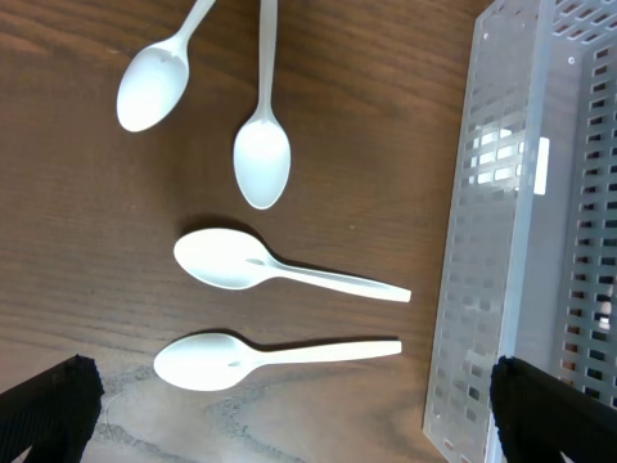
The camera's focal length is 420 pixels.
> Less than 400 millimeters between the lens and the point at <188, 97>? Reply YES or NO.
YES
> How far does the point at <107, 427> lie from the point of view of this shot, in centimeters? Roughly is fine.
approx. 26 centimeters
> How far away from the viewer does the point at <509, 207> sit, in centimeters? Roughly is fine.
approx. 24 centimeters
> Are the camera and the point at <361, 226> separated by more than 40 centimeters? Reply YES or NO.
NO
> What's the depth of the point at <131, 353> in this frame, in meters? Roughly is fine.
approx. 0.26 meters
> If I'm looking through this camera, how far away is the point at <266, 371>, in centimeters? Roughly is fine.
approx. 28 centimeters
